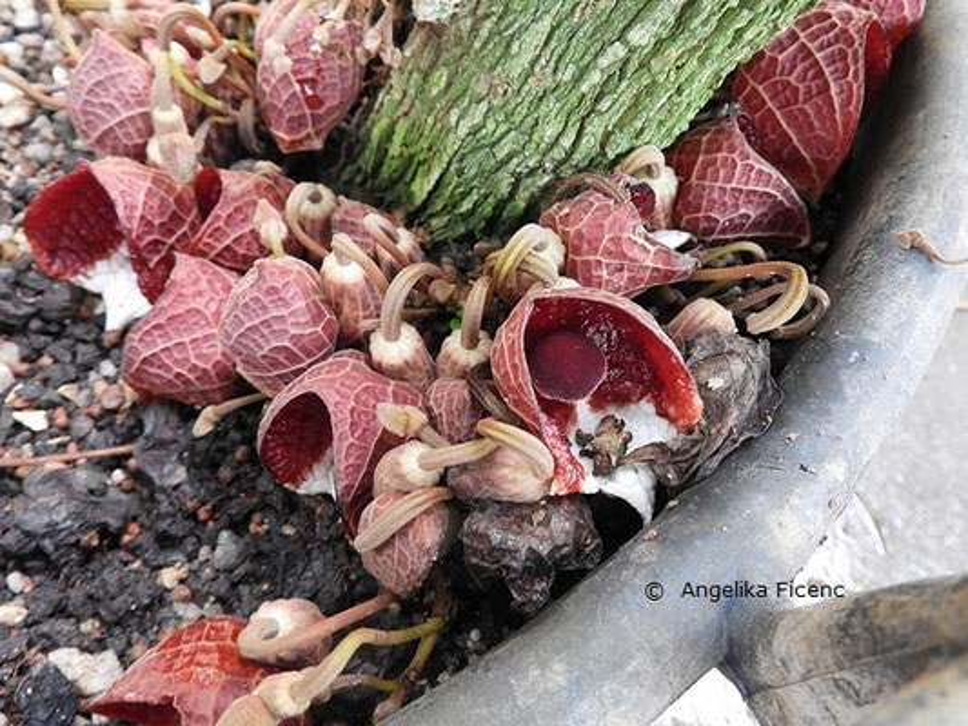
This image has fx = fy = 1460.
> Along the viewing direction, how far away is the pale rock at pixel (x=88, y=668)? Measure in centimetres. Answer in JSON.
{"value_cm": 28.8}
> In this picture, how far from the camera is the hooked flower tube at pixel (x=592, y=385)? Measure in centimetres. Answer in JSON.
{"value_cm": 26.3}
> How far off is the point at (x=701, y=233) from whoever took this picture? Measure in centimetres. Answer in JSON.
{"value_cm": 31.3}
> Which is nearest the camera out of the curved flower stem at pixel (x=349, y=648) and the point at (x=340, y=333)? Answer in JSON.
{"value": "curved flower stem at pixel (x=349, y=648)"}
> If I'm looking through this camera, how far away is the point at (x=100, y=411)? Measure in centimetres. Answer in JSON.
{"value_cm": 31.9}
